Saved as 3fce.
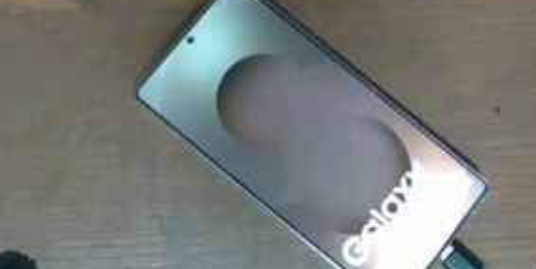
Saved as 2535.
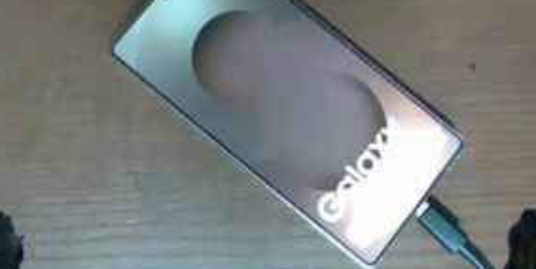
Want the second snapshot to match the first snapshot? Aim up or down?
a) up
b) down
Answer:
a
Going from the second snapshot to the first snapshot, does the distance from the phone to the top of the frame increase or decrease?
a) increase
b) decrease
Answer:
a
